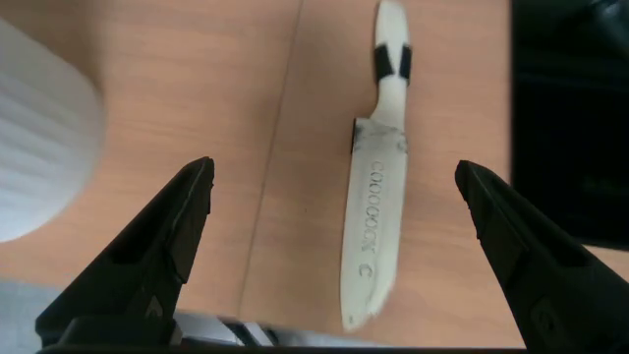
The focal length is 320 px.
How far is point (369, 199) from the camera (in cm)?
25.4
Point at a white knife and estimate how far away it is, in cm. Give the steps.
Location: (378, 147)
Endpoints: (351, 163), (406, 169)
Span in the image = √((406 − 351)² + (169 − 163)²) = 55 px
True span ≈ 4.5 cm
Distance = focal length × true span ÷ span in the image = 320 × 4.5 ÷ 55 = 26.2 cm
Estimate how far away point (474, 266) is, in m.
0.254
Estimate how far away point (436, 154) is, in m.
0.278
